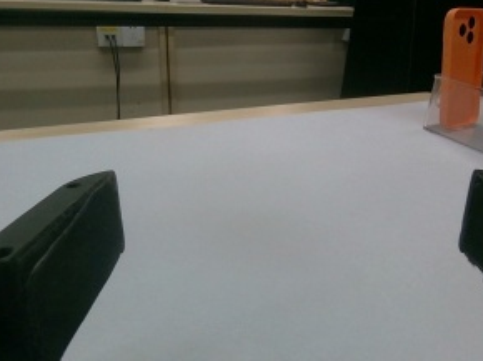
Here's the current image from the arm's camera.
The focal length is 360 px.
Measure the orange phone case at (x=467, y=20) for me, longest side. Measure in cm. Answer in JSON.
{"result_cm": 15.1}

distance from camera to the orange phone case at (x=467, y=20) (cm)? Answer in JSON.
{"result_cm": 46.2}

